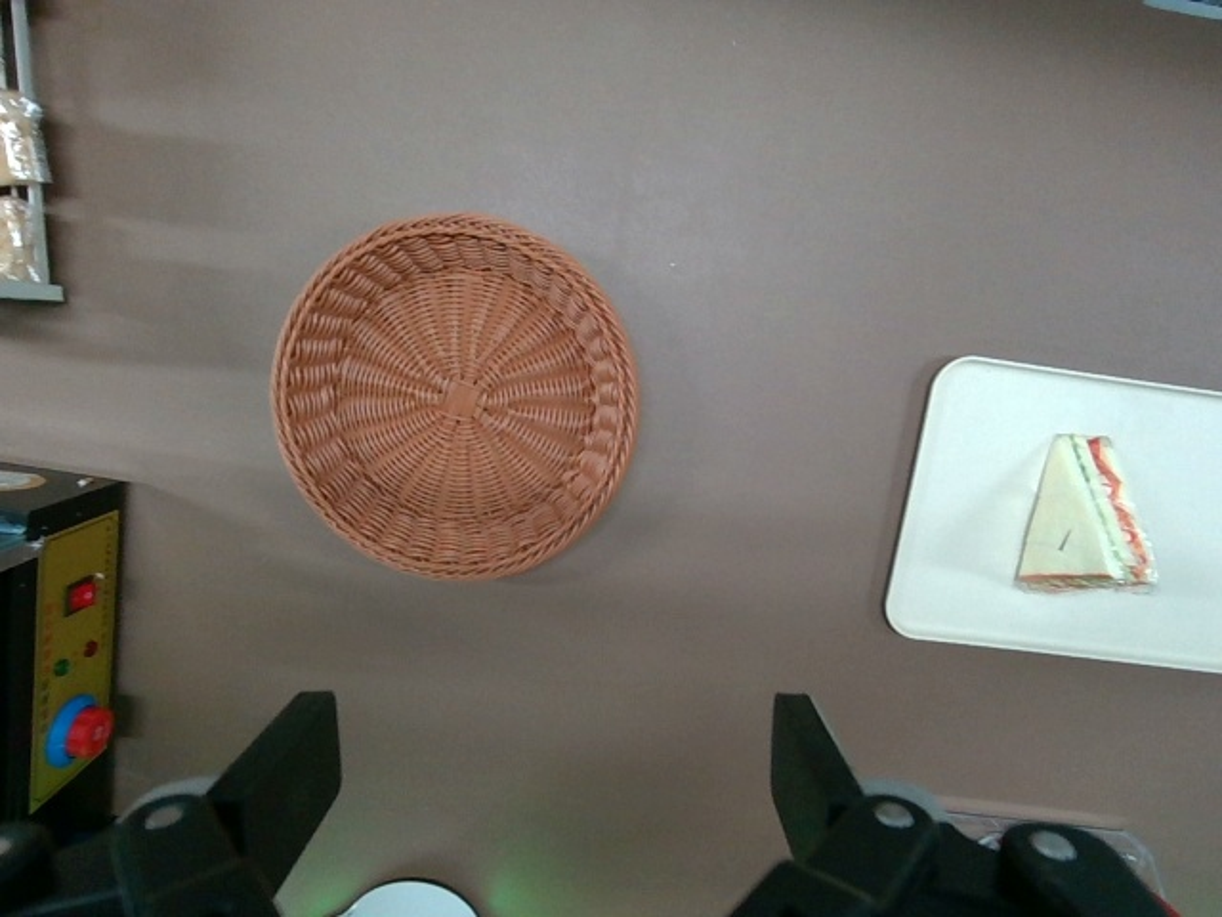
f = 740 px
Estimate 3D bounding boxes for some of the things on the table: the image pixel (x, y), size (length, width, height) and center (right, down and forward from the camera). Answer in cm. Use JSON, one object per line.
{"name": "round wicker basket", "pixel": [455, 396], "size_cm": [28.3, 28.3, 5.7], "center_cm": [-12.5, -4.7, 61.9]}

